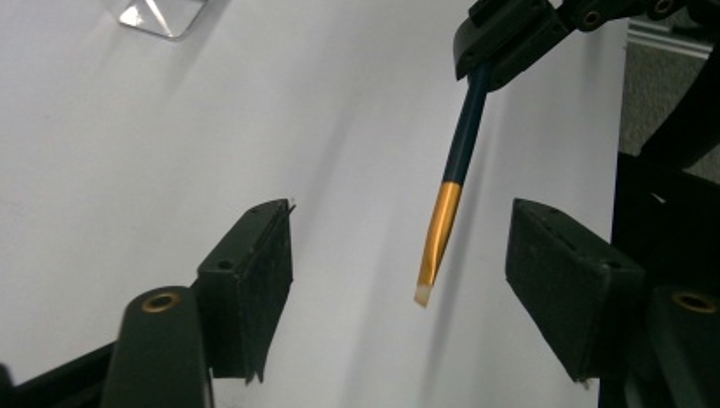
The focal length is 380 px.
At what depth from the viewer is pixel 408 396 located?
0.200m

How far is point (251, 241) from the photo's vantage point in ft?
0.259

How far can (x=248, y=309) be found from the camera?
71 mm

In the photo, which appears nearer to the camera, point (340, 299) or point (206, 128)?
point (340, 299)

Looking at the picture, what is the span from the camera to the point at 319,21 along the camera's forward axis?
290 mm

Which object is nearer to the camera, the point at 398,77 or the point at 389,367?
the point at 389,367

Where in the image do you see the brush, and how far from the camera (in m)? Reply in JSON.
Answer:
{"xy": [445, 213], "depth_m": 0.126}

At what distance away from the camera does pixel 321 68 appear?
275 mm

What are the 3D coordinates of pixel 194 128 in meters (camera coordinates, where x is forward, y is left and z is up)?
(0.258, 0.114, 0.052)

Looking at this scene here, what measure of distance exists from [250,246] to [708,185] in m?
0.501

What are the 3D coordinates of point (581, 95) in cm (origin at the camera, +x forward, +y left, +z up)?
(26.5, -15.6, 7.7)

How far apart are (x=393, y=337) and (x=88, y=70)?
0.286 m

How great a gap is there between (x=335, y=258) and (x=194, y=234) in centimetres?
8.9

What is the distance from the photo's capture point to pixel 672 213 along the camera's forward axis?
334 mm

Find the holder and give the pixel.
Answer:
(163, 9)

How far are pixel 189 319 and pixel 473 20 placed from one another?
0.148 meters

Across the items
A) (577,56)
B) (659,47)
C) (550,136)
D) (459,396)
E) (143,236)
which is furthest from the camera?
(659,47)

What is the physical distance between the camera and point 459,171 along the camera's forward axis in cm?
13.0

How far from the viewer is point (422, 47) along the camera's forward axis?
11.05 inches
